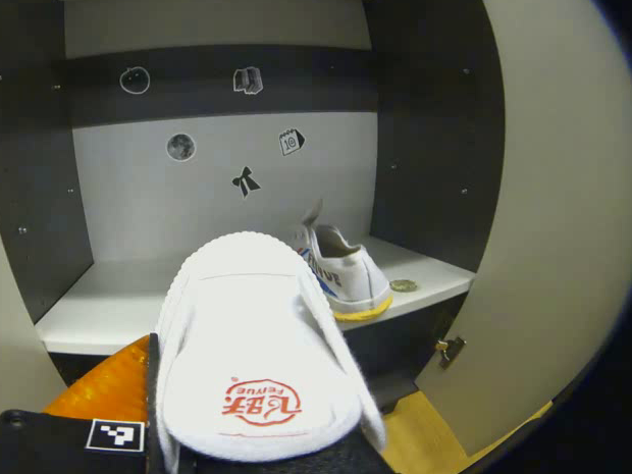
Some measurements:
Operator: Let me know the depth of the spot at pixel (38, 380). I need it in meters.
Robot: approx. 0.180 m
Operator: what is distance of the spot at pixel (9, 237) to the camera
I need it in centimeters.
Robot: approx. 18.0 cm
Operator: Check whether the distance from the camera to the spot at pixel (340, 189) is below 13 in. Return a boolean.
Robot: false
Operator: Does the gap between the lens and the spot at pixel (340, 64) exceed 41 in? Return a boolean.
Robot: false
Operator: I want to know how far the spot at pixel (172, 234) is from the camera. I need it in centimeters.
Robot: approx. 49.4 cm
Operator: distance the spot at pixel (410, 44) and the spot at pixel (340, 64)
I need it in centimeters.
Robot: approx. 14.1 cm
